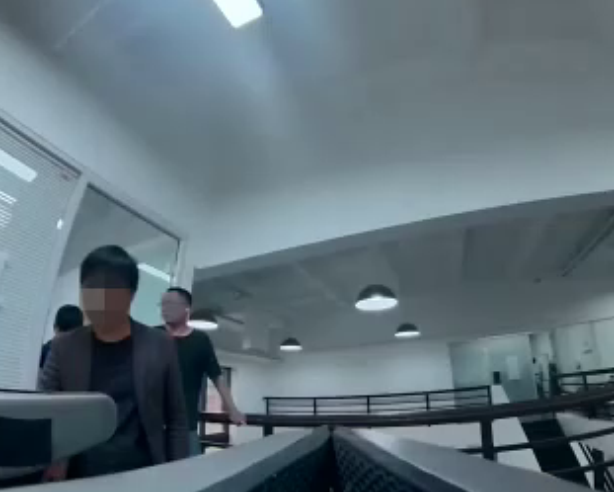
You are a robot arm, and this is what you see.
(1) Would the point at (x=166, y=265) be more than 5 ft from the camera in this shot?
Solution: Yes.
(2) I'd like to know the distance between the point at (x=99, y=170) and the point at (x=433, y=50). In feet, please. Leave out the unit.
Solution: 9.1
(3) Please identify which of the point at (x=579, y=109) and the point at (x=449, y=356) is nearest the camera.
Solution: point at (x=579, y=109)
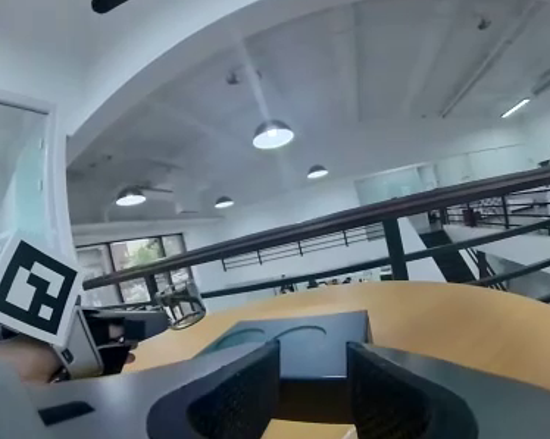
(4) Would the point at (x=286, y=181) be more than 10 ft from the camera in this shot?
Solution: Yes.
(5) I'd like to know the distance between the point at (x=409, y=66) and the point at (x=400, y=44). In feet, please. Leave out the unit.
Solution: 2.3
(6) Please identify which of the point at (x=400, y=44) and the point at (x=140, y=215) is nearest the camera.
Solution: point at (x=400, y=44)
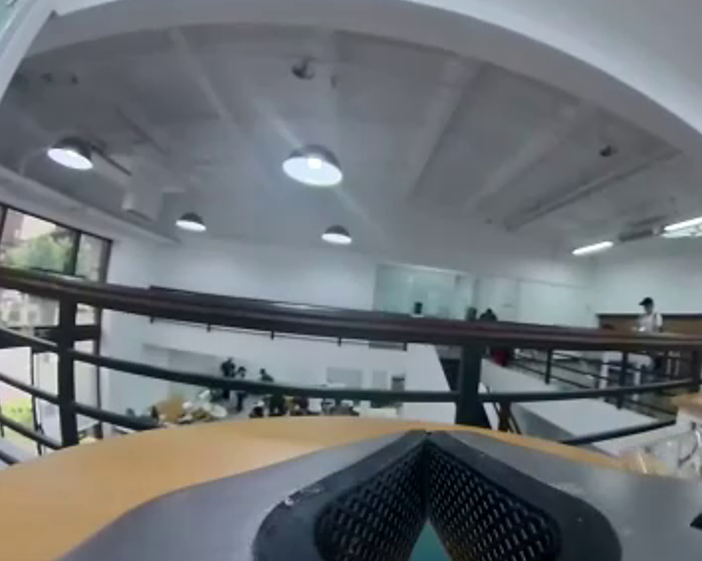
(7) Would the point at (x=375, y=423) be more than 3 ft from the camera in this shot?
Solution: No.
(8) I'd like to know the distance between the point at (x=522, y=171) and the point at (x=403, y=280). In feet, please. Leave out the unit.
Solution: 10.2
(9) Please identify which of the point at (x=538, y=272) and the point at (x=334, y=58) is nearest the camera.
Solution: point at (x=334, y=58)
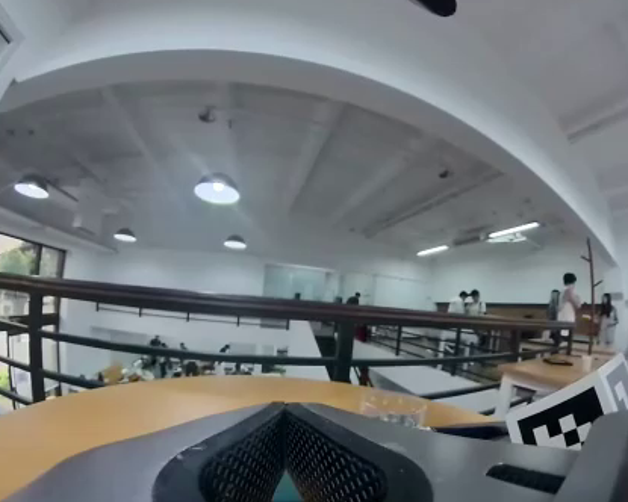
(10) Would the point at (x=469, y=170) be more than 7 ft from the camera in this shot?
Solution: Yes.
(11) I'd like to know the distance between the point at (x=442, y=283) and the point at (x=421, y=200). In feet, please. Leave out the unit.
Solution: 10.0
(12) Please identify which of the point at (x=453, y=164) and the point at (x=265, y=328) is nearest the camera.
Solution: point at (x=453, y=164)
